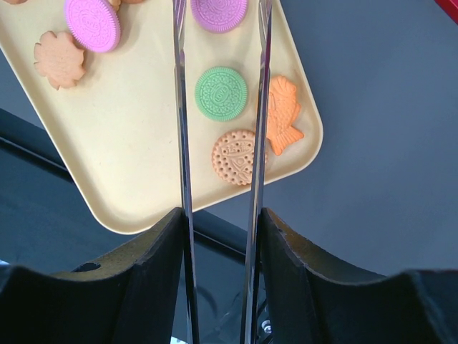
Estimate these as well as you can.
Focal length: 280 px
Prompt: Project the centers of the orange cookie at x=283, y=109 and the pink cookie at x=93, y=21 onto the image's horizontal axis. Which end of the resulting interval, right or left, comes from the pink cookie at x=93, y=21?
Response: left

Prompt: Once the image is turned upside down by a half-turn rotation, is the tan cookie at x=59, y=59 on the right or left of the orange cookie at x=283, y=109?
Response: right

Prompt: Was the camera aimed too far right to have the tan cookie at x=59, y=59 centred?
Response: yes

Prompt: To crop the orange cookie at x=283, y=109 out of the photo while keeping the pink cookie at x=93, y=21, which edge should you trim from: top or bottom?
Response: bottom

